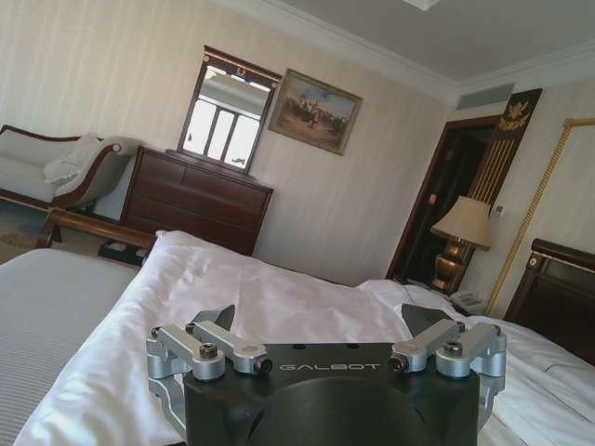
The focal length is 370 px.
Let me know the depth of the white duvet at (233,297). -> 1.19 m
